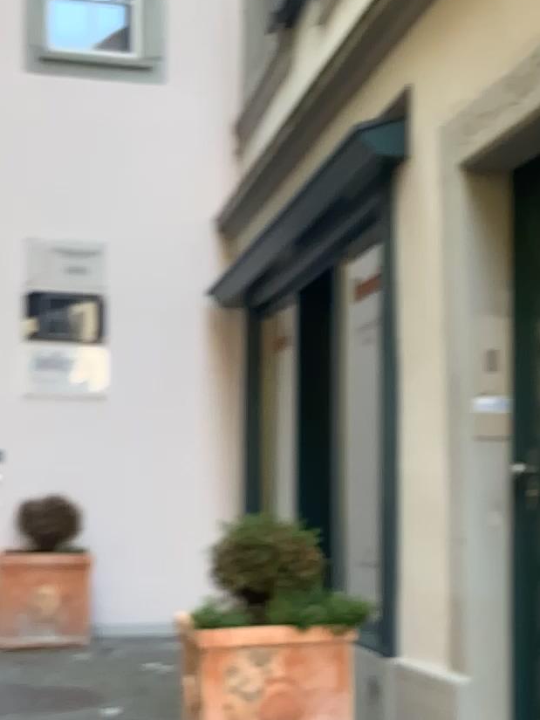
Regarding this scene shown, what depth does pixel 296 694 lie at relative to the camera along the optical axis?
4.83m

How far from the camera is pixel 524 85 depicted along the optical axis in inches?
169

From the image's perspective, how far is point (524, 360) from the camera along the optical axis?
4.72 m

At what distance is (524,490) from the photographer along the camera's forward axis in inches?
184
